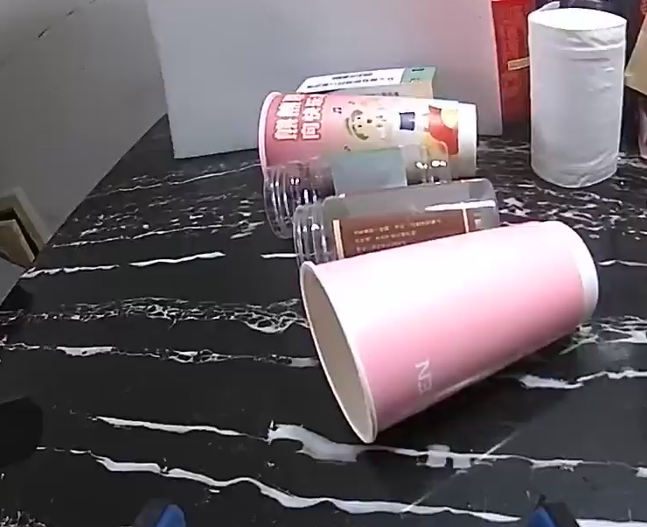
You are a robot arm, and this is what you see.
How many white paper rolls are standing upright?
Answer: One
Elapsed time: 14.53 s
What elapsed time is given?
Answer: 14.53 s
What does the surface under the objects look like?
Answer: Black with white marble-like veins
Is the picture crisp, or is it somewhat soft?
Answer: The picture is somewhat soft, with little fine detail.
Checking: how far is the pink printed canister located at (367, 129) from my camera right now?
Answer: 40.1 centimetres.
